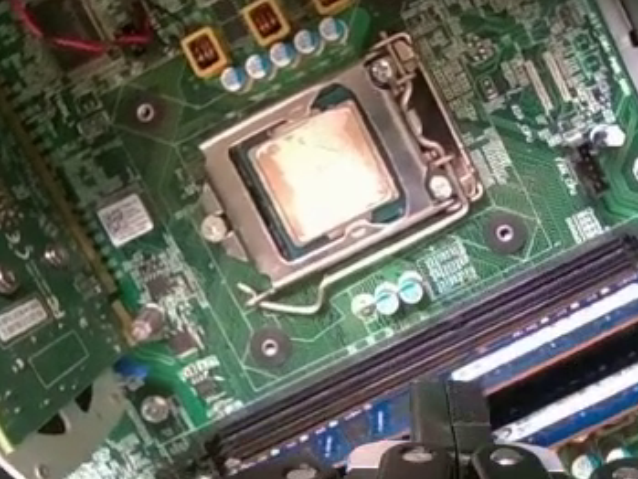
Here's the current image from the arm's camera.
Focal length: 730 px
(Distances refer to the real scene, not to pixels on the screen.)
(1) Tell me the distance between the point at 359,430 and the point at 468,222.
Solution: 0.065m
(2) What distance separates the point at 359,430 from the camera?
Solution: 0.197m
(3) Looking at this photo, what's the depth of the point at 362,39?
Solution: 0.196m
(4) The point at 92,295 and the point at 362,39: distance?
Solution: 0.100m
